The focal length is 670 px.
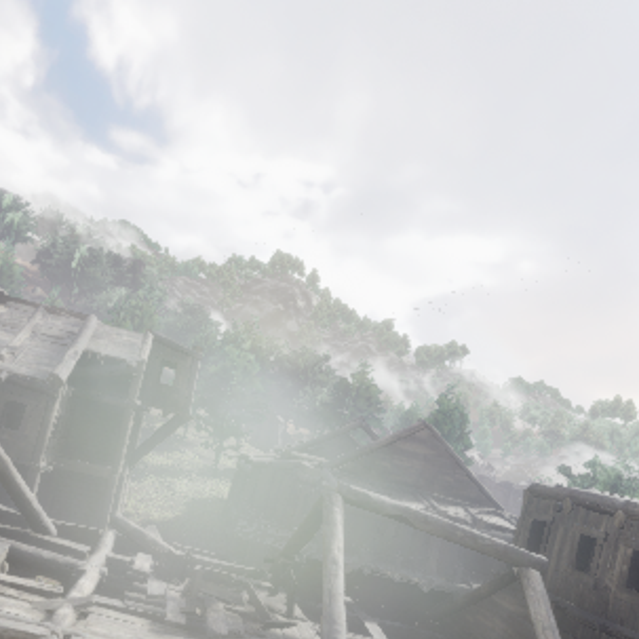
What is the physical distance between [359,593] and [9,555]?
381 inches

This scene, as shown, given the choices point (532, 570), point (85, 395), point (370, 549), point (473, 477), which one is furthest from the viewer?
point (473, 477)

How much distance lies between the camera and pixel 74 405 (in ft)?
89.2

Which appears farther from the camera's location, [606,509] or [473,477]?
[473,477]

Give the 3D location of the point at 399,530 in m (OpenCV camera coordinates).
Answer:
(3.38, 9.29, 29.13)

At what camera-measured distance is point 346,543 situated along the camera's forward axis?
2846 cm

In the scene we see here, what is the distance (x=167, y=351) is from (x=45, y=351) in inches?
222

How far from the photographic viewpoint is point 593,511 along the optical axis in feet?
59.4

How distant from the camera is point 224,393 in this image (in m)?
46.5

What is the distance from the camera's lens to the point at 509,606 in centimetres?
1557

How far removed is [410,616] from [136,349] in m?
14.6

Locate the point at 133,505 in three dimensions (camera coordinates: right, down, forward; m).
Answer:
(-9.89, 9.95, 34.41)

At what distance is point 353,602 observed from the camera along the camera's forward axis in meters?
18.6

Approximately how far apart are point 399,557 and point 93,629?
17.9 m

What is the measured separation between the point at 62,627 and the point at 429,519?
8.50m

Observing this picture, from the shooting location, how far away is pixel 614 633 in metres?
15.7

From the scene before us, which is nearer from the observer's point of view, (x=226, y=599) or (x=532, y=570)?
(x=226, y=599)

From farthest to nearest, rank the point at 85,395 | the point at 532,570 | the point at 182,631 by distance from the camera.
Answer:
the point at 85,395
the point at 532,570
the point at 182,631

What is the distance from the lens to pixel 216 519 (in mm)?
34868

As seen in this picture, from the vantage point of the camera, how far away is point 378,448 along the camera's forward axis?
29.8 m

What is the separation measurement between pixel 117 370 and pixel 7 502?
24.0 feet

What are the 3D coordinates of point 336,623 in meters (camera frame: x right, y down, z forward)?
(0.27, 5.52, 11.89)

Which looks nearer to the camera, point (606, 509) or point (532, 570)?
point (532, 570)
